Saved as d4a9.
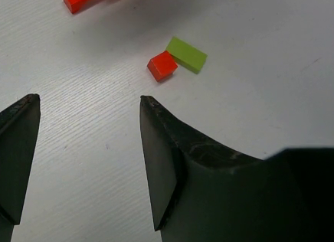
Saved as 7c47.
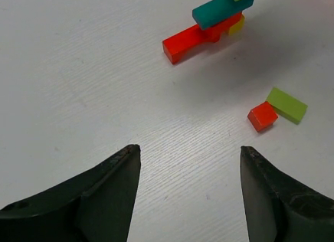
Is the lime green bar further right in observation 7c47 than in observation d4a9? yes
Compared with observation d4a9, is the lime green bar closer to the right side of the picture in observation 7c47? yes
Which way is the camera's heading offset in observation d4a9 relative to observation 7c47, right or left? right
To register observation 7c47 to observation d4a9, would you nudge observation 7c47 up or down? up
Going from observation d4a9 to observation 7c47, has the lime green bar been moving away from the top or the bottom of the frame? the top
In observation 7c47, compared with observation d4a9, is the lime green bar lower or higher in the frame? lower
